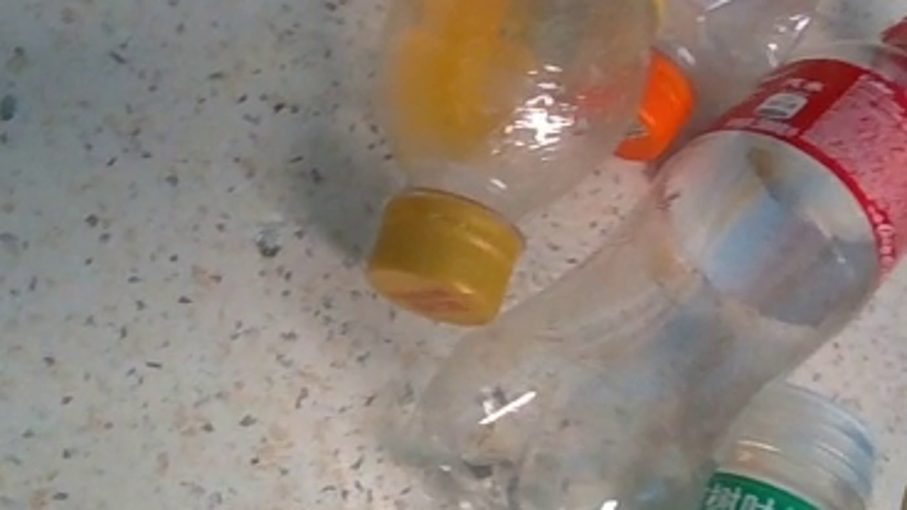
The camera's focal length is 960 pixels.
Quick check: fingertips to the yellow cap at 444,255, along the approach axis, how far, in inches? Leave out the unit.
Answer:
3.7
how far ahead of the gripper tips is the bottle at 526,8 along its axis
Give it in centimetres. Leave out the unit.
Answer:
12.7
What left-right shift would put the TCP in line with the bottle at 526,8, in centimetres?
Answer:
2.0 right
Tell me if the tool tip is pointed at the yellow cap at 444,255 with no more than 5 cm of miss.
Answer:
yes
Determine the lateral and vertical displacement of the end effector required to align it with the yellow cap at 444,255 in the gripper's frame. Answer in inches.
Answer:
0.1 right, then 1.5 down
